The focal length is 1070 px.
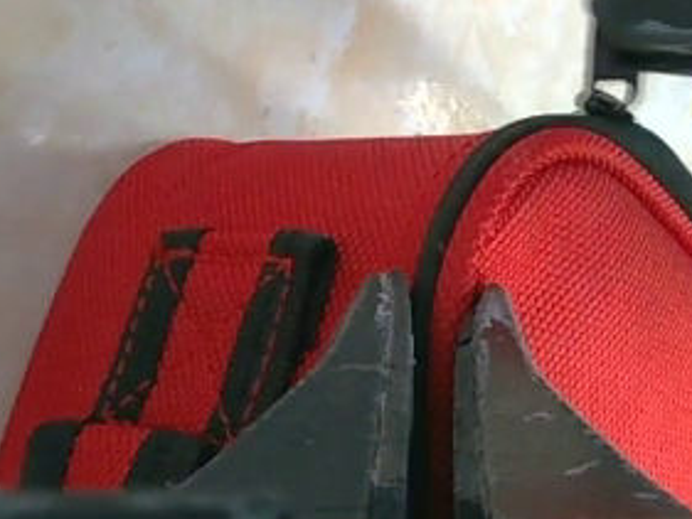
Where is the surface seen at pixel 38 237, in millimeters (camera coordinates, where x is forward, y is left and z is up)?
(200, 56, 4)

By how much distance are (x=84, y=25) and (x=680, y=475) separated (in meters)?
0.139

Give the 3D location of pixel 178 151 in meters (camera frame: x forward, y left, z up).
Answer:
(0.207, 0.032, 0.021)

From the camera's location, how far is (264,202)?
17.6cm

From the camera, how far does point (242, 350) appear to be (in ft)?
0.515

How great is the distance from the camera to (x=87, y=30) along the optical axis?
20.6 cm

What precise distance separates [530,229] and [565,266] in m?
0.011

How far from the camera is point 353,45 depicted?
0.882ft

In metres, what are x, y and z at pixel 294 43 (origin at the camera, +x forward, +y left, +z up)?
(0.252, 0.012, 0.052)

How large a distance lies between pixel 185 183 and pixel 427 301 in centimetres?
7.3

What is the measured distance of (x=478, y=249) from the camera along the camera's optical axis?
0.464ft

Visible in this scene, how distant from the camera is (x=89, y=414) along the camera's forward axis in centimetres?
17.6

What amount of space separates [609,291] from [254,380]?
5.9cm

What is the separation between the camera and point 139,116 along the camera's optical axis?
0.216 meters

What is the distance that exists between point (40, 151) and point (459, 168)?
0.284 feet

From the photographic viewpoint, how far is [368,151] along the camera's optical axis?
0.173 meters

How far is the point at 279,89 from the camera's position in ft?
0.815
